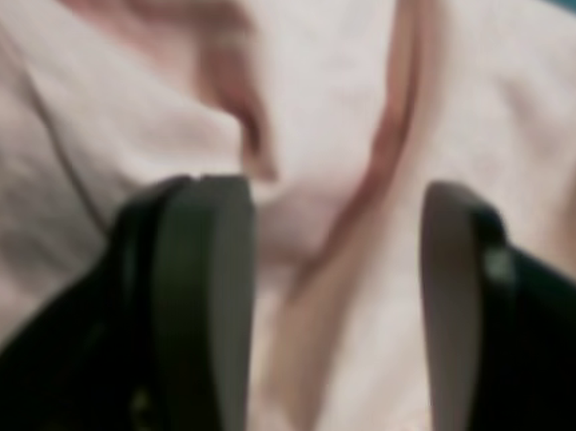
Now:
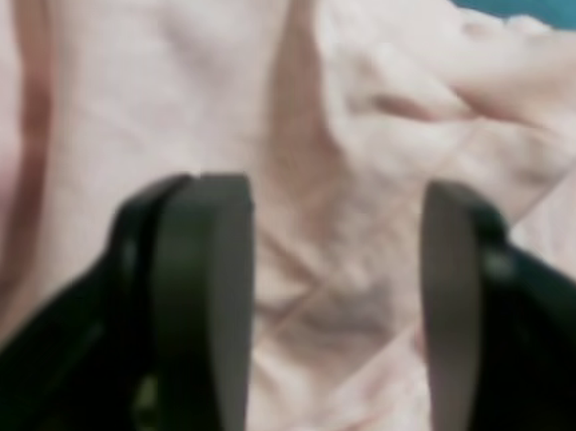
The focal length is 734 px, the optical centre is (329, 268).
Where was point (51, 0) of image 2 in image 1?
[430, 56]
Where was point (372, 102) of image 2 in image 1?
out of view
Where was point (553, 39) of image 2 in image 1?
out of view
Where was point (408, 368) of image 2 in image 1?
out of view
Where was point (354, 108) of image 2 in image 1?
out of view
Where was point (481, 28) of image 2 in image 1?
out of view
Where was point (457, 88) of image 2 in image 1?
out of view
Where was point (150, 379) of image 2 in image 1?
on the gripper
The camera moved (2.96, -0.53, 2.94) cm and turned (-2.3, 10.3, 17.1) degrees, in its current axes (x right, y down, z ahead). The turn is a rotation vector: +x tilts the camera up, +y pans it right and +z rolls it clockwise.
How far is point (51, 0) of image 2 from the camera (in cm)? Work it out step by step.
Same point in image 1: (430, 56)
Lens distortion: small
With the camera's turn undone = (430, 56) rotated by (2.3, -10.3, -17.1) degrees = (228, 23)
Parallax in x = 228 - 51 = 177 px
Pixels from centre = 228 - 329 = -101 px
Depth = (focal length × move right - pixels from centre × move ahead) / parallax = (734 × 2.96 - (-101) × 2.94) / 177 = (2172.64 - (-296.94)) / 177 = 2469.58 / 177 = 14.0 cm
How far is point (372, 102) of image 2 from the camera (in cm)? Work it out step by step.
Same point in image 1: out of view, so can't triangulate
Depth ≈ 13.8 cm
